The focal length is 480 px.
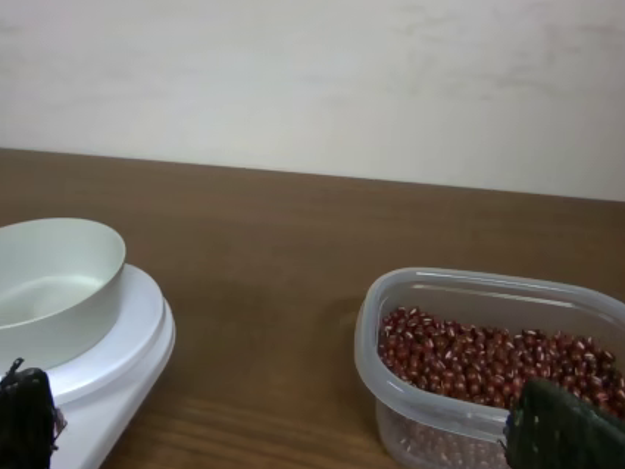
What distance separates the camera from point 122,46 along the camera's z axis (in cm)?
59.4

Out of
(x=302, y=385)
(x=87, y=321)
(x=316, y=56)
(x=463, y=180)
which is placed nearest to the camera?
(x=87, y=321)

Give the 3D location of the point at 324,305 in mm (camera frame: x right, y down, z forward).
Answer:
(9, 58, 399)

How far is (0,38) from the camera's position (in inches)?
24.19

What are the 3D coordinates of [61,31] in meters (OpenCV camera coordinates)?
(-0.329, -0.265, 0.597)

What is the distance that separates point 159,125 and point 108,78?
0.090 m

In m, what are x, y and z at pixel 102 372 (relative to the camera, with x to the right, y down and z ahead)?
(-0.124, 0.082, 0.277)

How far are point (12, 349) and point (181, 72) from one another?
0.444 metres

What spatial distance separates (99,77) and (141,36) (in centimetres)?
8.8

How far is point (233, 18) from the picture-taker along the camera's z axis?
1.826ft

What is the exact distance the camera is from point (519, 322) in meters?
0.309

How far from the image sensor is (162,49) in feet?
1.930

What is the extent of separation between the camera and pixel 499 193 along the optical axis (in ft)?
1.972

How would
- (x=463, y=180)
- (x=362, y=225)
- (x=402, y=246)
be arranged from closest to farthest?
(x=402, y=246) → (x=362, y=225) → (x=463, y=180)

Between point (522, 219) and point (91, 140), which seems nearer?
point (522, 219)

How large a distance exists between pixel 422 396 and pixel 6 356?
0.713 ft

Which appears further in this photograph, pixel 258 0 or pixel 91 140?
pixel 91 140

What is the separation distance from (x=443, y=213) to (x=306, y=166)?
0.189 m

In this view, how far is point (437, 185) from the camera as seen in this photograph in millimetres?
614

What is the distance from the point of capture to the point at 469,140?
583 mm

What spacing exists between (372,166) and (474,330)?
348mm

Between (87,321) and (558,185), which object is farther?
(558,185)

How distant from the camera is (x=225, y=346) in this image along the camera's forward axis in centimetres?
35.3
